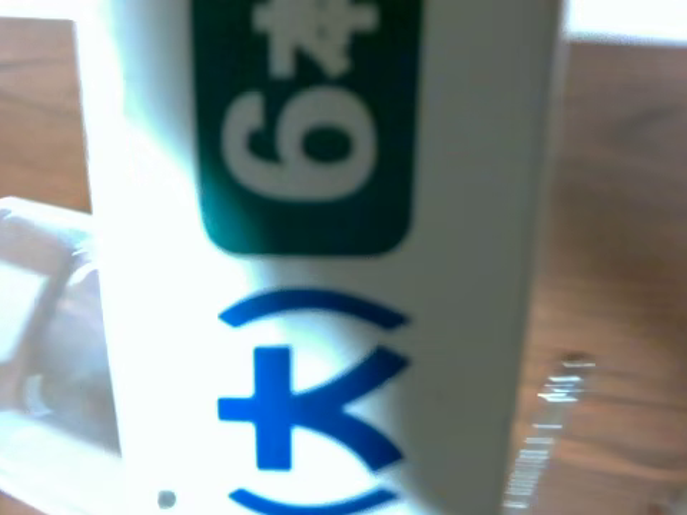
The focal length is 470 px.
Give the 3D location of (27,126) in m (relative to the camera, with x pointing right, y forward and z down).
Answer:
(-0.364, 0.503, -0.151)

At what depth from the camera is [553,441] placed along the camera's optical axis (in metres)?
0.33

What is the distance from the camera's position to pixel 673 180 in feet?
1.19

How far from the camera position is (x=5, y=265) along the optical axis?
35.1 cm

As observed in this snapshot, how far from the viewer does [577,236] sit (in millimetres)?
362

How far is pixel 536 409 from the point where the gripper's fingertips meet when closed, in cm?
28.6

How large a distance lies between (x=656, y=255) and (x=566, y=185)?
79 mm

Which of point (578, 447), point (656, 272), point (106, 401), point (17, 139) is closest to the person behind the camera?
point (578, 447)

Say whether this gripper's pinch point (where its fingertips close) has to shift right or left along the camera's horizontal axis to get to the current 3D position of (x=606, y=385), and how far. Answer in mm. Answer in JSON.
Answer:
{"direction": "right", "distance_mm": 187}

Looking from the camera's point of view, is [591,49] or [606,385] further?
[591,49]

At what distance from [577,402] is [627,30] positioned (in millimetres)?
300

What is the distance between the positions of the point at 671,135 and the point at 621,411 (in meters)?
0.21

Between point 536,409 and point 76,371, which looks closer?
point 536,409

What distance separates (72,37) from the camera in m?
0.53

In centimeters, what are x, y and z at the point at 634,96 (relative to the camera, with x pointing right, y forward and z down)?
(23.0, 38.5, -12.8)

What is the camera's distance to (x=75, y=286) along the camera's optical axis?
42.7 centimetres

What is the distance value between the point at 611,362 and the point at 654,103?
0.679 ft

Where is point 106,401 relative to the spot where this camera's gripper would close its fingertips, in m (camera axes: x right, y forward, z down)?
(-0.199, 0.294, 0.091)

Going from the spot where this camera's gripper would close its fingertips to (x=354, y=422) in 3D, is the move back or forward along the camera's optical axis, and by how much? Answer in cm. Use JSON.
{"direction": "back", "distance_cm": 4.0}

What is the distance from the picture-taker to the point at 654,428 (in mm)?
319

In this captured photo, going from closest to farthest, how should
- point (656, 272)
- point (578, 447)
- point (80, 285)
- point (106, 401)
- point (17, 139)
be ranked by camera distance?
point (578, 447) → point (656, 272) → point (106, 401) → point (80, 285) → point (17, 139)

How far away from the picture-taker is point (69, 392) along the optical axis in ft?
1.30

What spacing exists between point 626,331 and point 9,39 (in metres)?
0.74

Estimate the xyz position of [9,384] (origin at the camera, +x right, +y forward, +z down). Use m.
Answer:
(-0.298, 0.388, 0.113)

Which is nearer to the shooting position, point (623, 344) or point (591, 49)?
point (623, 344)

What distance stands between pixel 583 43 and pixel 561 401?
0.964ft

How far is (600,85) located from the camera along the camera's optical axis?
0.39 metres
